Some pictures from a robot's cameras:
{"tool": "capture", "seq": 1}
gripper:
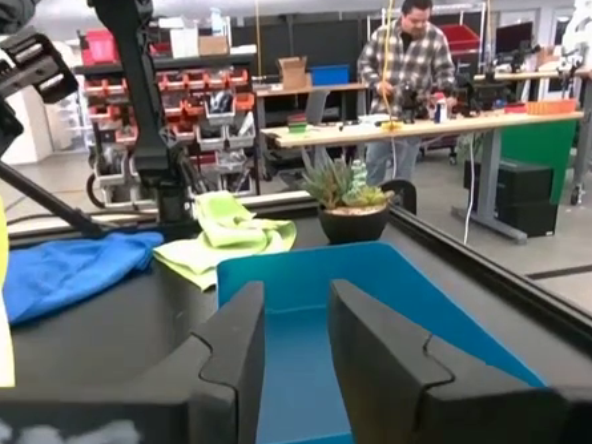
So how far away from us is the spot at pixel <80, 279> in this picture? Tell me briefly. 52.8 cm.
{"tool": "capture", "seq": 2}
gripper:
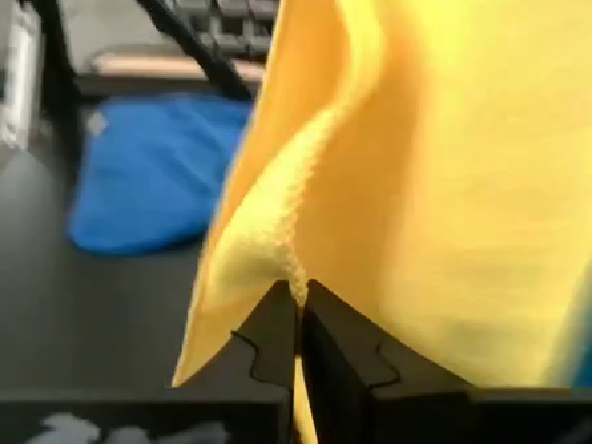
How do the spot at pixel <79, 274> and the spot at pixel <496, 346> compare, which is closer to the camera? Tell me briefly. Closer: the spot at pixel <496, 346>
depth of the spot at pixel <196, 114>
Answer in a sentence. The spot at pixel <196, 114> sits about 46.6 cm away.
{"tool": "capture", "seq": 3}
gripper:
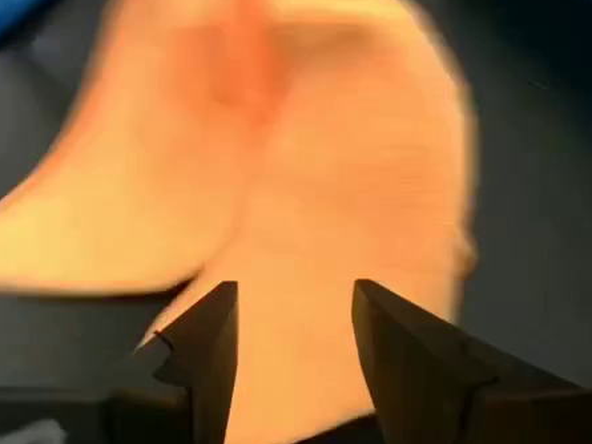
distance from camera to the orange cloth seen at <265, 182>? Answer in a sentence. It's 21.0 cm away.
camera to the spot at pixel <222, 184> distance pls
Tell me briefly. About 21.9 cm from the camera.
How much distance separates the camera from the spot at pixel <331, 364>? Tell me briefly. Approximately 17.5 cm.
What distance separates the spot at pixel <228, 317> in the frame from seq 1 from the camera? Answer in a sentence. That's 8.1 cm.
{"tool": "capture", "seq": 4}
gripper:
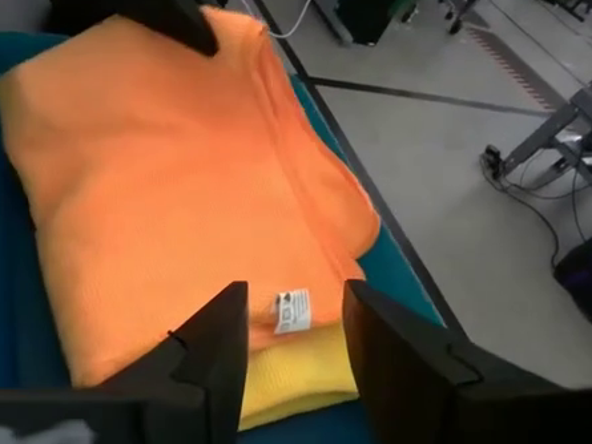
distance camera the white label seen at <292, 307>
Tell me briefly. Maybe 21.2 cm.
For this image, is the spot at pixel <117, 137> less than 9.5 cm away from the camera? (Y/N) N.
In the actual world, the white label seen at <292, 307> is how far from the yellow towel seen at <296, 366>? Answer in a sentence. I get 2.7 cm.
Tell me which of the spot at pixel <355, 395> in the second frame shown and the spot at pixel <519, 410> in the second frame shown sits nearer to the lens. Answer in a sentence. The spot at pixel <519, 410> in the second frame shown is the nearer one.
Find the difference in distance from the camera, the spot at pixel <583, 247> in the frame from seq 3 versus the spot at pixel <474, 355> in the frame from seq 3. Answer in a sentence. My estimate is 11.1 cm.
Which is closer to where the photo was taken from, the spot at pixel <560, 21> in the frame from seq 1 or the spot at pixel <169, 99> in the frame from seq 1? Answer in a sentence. The nearer one is the spot at pixel <169, 99> in the frame from seq 1.
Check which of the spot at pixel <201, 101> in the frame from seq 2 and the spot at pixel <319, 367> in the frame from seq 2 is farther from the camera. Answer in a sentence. It's the spot at pixel <201, 101> in the frame from seq 2.
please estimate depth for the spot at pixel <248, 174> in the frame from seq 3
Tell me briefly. Around 21.6 cm.
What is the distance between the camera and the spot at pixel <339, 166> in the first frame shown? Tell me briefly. Depth: 63.5 cm.
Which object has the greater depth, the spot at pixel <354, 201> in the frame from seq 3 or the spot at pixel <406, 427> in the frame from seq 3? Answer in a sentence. The spot at pixel <354, 201> in the frame from seq 3 sits farther back.
